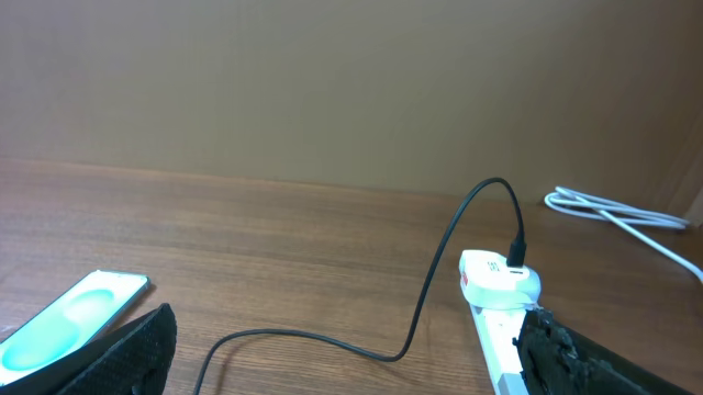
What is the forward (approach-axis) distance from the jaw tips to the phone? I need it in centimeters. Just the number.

18.2

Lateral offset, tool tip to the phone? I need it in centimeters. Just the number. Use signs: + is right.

-24.6

